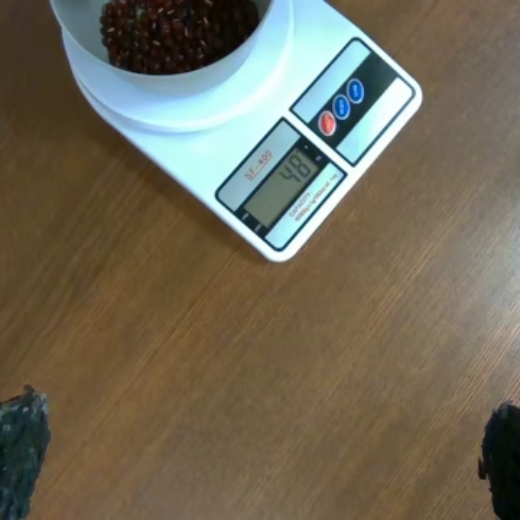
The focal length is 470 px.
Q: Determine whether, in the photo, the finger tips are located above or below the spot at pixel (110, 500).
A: Above.
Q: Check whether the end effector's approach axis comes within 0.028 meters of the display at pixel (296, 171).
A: Yes.
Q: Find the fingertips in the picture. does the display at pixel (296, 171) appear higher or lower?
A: Higher.
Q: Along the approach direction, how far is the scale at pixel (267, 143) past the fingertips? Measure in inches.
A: 9.0 inches.
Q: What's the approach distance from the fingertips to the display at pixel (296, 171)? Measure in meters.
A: 0.222 meters.
